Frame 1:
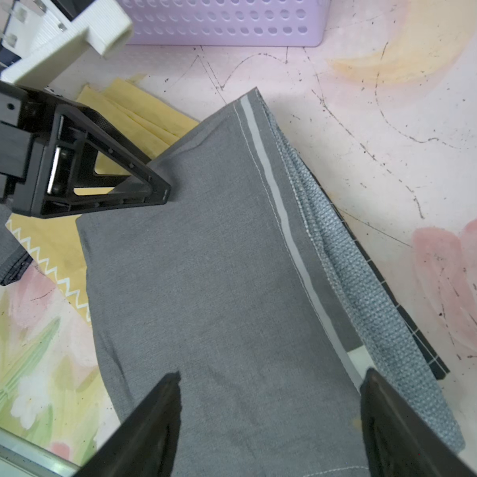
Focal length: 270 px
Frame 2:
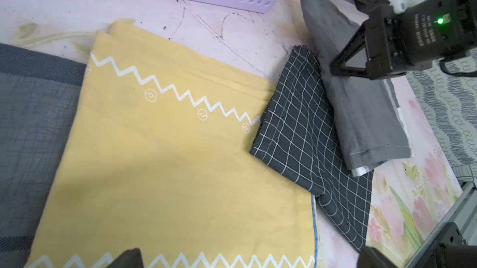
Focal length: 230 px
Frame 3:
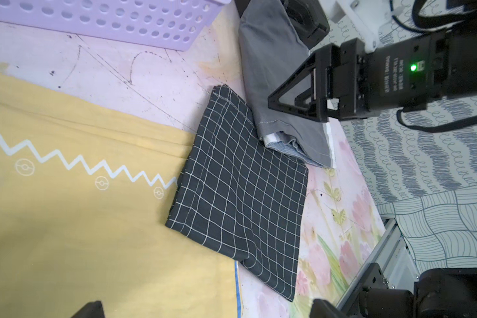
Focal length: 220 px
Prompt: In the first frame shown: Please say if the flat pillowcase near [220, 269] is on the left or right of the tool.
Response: left

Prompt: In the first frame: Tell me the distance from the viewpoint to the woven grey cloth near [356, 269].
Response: 18.8 centimetres

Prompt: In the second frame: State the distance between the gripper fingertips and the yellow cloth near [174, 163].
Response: 12.9 centimetres

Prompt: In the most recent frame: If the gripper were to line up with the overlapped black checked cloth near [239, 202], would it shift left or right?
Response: right

